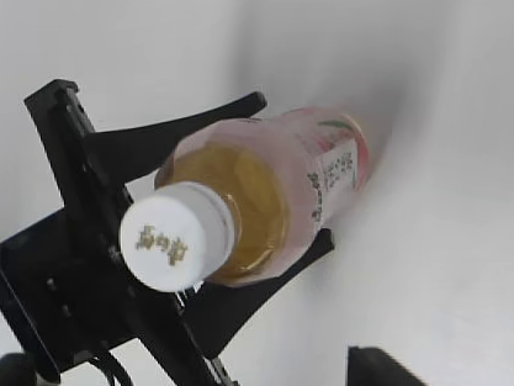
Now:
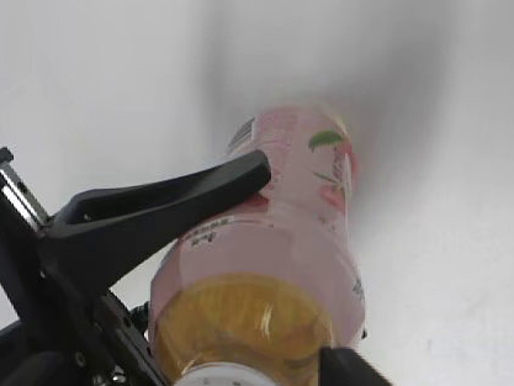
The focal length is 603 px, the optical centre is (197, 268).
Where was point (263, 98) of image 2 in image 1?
[282, 90]
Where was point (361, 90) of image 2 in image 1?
[364, 86]
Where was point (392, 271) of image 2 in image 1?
[383, 243]
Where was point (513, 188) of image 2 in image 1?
[487, 170]
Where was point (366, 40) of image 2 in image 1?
[370, 44]
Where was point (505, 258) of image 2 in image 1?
[480, 232]
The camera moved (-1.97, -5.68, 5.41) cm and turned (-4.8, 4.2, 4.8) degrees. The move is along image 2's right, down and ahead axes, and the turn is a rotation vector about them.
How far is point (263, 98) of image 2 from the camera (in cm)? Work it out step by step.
In image 1: (282, 90)
Lens distortion: small
With the camera's turn undone = (282, 90) rotated by (4.8, -4.2, -4.8) degrees = (222, 30)
Parallax in y = 30 − 98 = -68 px
Pixels from centre = 30 − 268 = -238 px
Depth = (focal length × move down − pixels from centre × move ahead) / parallax = (603 × (-5.68) − (-238) × 5.41) / (-68) = (-3425.04 − (-1287.58)) / (-68) = -2137.46 / (-68) = 31.4 cm
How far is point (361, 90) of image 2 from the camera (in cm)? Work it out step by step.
In image 1: (364, 86)
Lens distortion: small
With the camera's turn undone = (364, 86) rotated by (4.8, -4.2, -4.8) degrees = (304, 21)
Parallax in y = 21 − 90 = -69 px
Pixels from centre = 21 − 268 = -247 px
Depth = (focal length × move down − pixels from centre × move ahead) / parallax = (603 × (-5.68) − (-247) × 5.41) / (-69) = (-3425.04 − (-1336.27)) / (-69) = -2088.77 / (-69) = 30.3 cm
